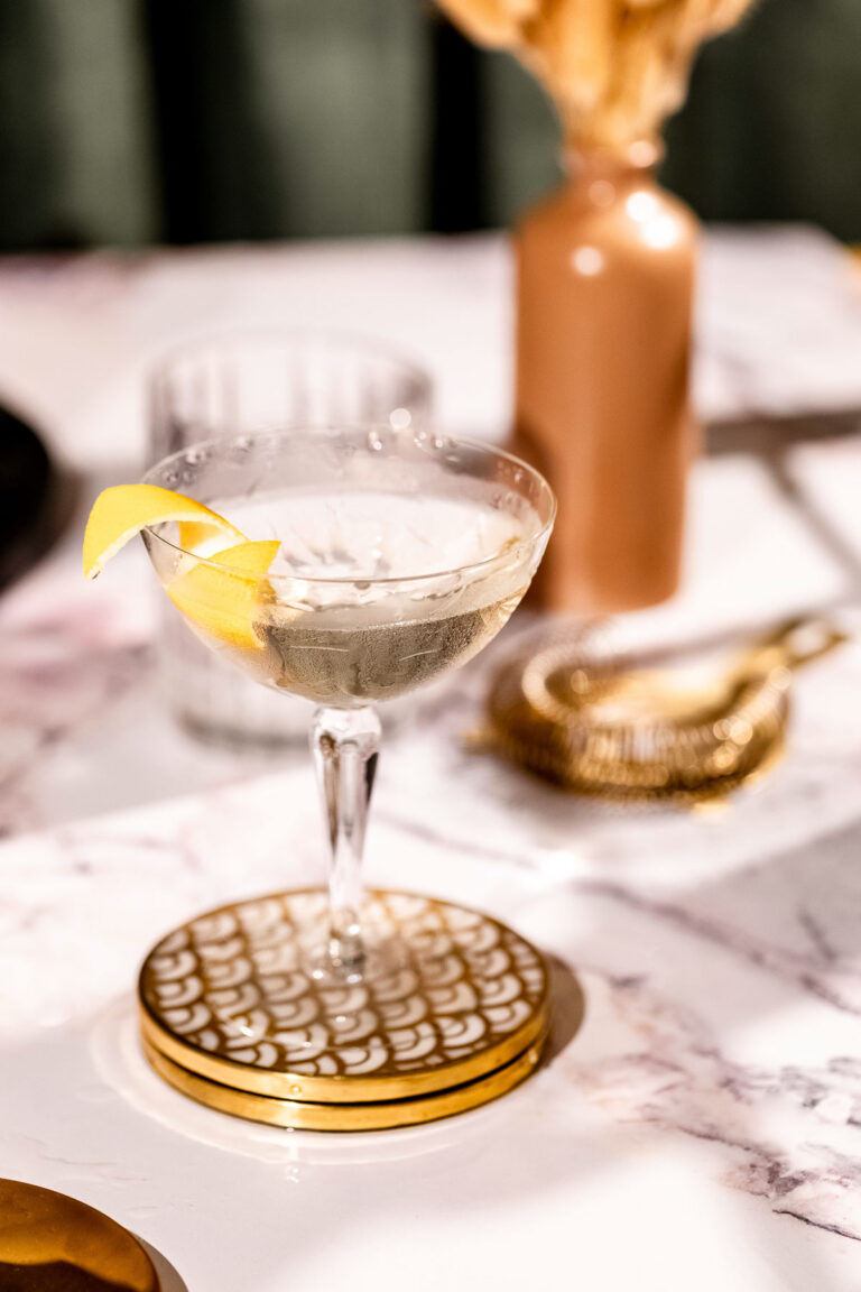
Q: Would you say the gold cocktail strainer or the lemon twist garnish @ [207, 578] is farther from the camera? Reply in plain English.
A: The gold cocktail strainer is the more distant one.
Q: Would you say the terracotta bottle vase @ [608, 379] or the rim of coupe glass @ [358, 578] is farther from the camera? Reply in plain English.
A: The terracotta bottle vase is the more distant one.
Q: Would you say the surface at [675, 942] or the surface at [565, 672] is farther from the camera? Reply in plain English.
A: The surface at [565, 672] is the more distant one.
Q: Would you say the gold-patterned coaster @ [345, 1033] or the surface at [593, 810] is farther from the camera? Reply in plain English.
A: The surface at [593, 810] is the more distant one.
